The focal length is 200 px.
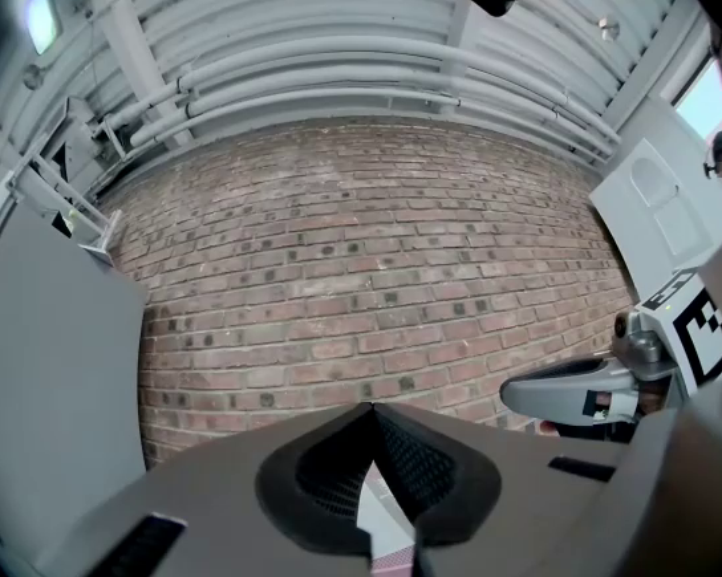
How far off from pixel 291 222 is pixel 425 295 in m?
0.511

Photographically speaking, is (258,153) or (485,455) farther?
(258,153)

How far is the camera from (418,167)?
0.806m

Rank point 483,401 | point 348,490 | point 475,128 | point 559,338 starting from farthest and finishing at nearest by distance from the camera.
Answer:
point 475,128, point 559,338, point 483,401, point 348,490

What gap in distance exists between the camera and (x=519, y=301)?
0.562 metres

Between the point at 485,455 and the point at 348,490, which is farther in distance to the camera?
the point at 348,490

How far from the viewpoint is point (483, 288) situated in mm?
580

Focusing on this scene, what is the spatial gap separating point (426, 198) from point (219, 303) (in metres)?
0.814

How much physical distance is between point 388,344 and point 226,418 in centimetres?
49.8

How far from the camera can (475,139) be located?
97.0 cm

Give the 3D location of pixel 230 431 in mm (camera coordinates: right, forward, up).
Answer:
(-366, 421, -380)

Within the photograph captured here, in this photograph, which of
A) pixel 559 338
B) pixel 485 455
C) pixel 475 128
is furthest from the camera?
pixel 475 128

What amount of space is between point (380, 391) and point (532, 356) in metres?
0.508

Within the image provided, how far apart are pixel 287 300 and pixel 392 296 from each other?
0.302 metres

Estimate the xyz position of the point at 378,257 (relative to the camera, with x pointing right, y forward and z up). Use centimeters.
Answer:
(5.5, 61.7, 9.5)

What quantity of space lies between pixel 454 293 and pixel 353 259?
12.91 inches

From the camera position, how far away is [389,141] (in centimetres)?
89.4

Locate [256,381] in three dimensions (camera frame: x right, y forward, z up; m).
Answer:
(-0.283, 0.476, -0.243)

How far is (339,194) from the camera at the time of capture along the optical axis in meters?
0.727

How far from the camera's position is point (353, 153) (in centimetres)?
84.1

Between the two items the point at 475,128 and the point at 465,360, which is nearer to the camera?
the point at 465,360

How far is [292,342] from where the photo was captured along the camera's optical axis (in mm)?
519

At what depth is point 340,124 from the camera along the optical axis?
0.972 meters
